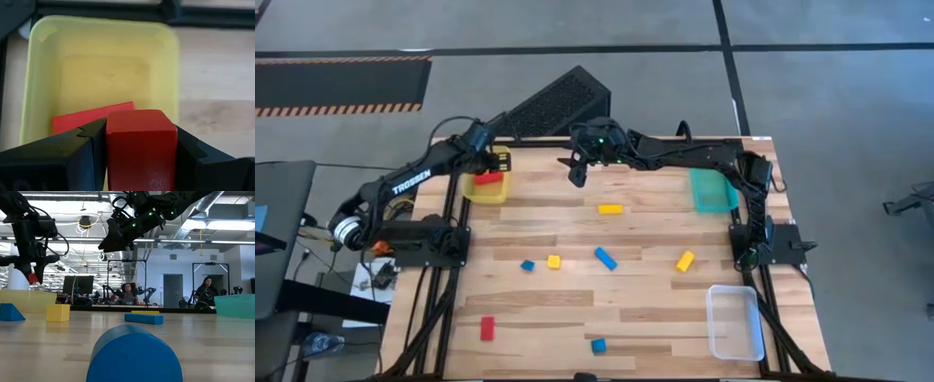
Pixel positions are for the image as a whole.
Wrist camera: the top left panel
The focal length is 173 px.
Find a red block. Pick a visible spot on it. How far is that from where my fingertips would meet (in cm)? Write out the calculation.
Where the fingertips would meet: pixel (132, 127), depth ~ 11.0 cm
Red block: pixel (141, 148), depth ~ 7.4 cm
Forward = object depth - fingertip depth = 7.4 - 11.0 = -3.6 cm
Right of the fingertips ~ 0.1 cm
Down from the fingertips ~ 0.3 cm
Distance = sqrt(forward**2 + right**2 + down**2) = sqrt((-3.6)**2 + 0.1**2 + 0.3**2) = 3.6 cm
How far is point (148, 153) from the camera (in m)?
0.074
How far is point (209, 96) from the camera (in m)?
0.217
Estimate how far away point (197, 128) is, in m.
0.211
